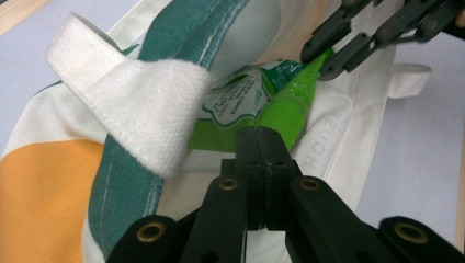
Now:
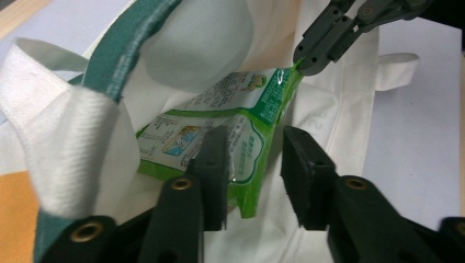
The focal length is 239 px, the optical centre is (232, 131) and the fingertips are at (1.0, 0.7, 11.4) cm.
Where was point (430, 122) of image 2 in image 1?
[436, 131]
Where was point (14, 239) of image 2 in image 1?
[40, 203]
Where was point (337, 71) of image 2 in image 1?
[352, 75]
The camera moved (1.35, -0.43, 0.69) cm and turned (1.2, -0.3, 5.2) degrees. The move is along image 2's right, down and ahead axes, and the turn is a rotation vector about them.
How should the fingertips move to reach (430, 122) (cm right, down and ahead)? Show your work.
Same point in image 1: (436, 131)
Lens distortion: small
Without the rotation = (436, 131) rotated by (-1.2, 0.3, -5.2) degrees = (437, 117)
Disparity in x = 437 - 430 = 7 px, too small to triangulate
Depth by eye ≈ 25.3 cm
Right of the camera ≈ 21.2 cm
Down from the camera ≈ -1.0 cm
From the fingertips = (right, down, depth) - fingertips = (21.2, -1.0, 25.3) - (1.0, 0.7, 11.4) = (20.2, -1.7, 13.9) cm
Between the fingers? no
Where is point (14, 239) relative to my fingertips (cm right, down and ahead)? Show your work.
Same point in image 1: (40, 203)
Lens distortion: small
Without the rotation = (40, 203) rotated by (-1.2, 0.3, -5.2) degrees = (48, 225)
Disparity in x = 48 - 14 = 34 px
Pixels from centre = 48 - 232 = -184 px
Depth = (focal length × move right - pixels from centre × move ahead) / disparity = (239 × 1.35 - (-184) × 0.69) / 34 = (322.65 - (-126.96)) / 34 = 449.61 / 34 = 13.2 cm
Right of the camera = (x - centre x) × depth / focal length = (14 - 232) × 13.2 / 239 = -12.0 cm
Down from the camera = (y - centre y) × depth / focal length = (239 - 131) × 13.2 / 239 = 6.0 cm
From the fingertips = (right, down, depth) - fingertips = (-12.0, 6.0, 13.2) - (1.0, 0.7, 11.4) = (-13.0, 5.3, 1.8) cm
Between the fingers? no
